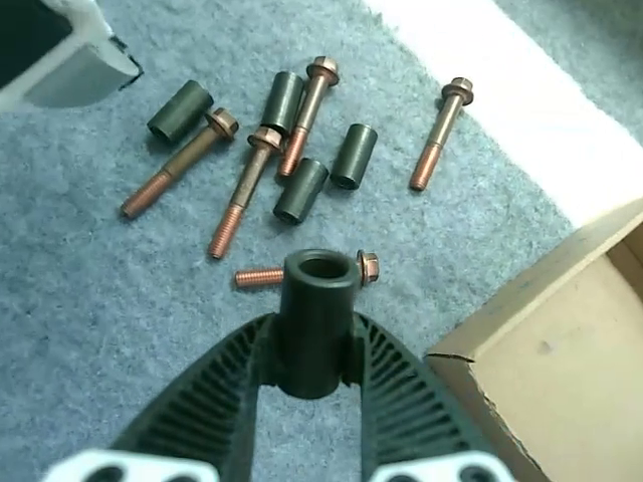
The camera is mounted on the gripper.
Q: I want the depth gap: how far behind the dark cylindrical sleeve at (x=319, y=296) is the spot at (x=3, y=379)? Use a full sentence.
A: Behind the dark cylindrical sleeve at (x=319, y=296), at a greater camera distance, sits the spot at (x=3, y=379), by 10.4 cm.
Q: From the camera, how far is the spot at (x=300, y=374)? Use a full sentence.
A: Relative to the camera, the spot at (x=300, y=374) sits at a depth of 11.4 cm.
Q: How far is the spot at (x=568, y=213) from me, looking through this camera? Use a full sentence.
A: The photo places the spot at (x=568, y=213) at a depth of 28.3 cm.
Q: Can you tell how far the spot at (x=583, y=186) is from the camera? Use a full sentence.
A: From the lens, the spot at (x=583, y=186) is about 29.0 cm away.
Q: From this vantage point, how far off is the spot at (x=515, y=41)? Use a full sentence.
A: The camera sees the spot at (x=515, y=41) at a depth of 30.6 cm.
